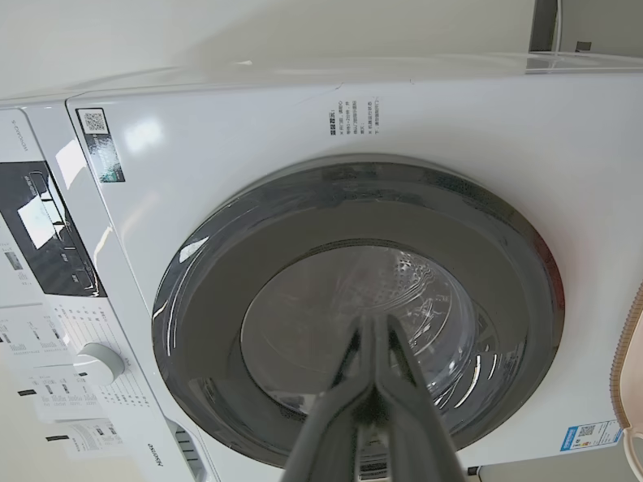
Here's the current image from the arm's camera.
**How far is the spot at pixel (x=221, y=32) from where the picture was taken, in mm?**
approximately 748 millimetres

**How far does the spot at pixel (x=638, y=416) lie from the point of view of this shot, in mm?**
approximately 445 millimetres

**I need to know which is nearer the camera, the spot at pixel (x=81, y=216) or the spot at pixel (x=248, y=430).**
the spot at pixel (x=81, y=216)

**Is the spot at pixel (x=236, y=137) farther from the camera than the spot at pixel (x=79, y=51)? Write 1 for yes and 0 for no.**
0

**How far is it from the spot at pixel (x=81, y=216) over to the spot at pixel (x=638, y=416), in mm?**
approximately 693 millimetres

